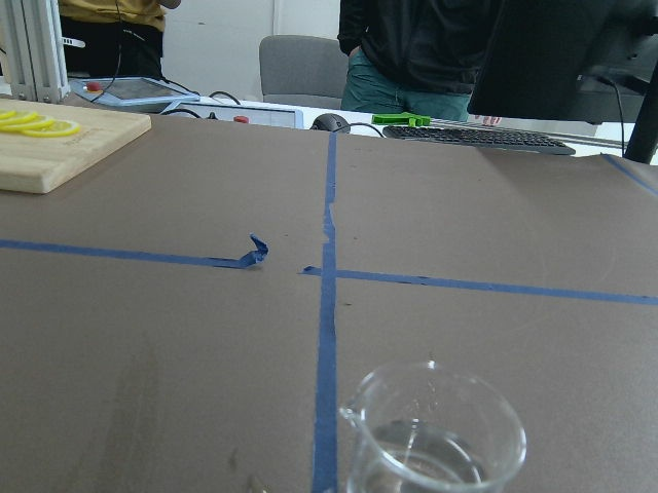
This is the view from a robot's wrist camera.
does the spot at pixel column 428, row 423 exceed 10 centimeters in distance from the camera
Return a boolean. true
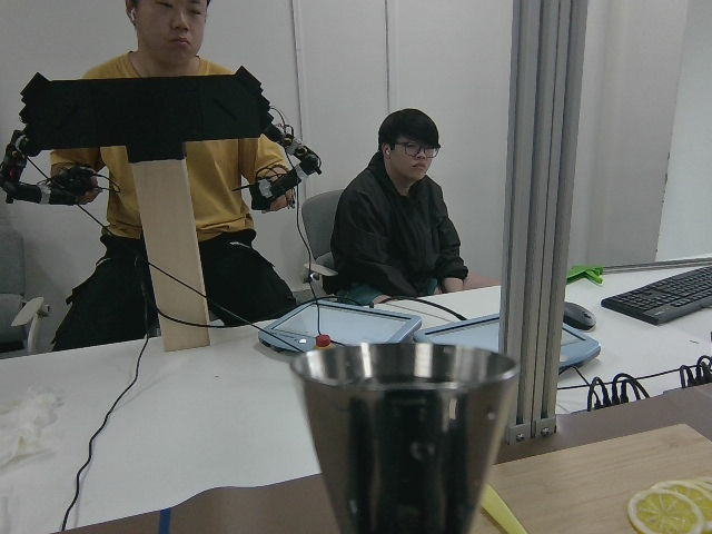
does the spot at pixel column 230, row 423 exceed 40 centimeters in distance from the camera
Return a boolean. true
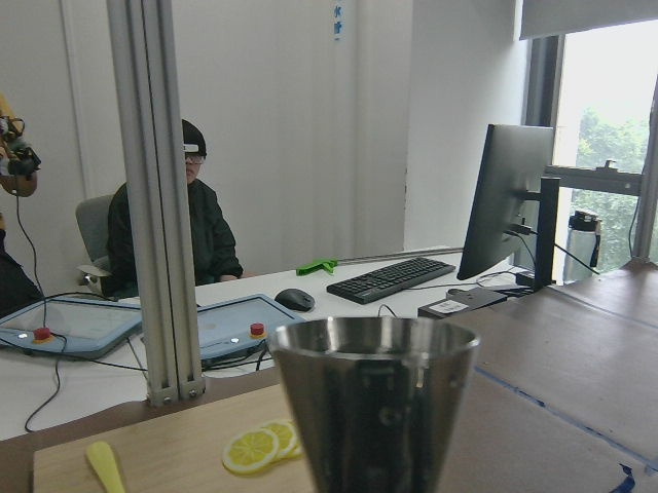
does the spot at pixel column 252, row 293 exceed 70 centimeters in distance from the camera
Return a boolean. true
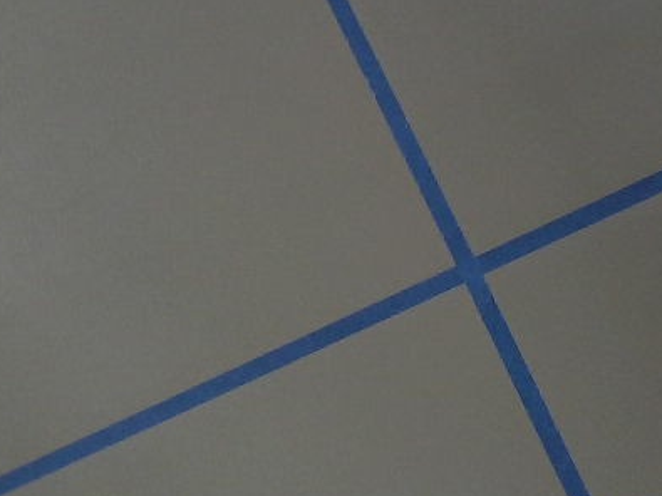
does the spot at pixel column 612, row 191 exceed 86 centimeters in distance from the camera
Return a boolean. false
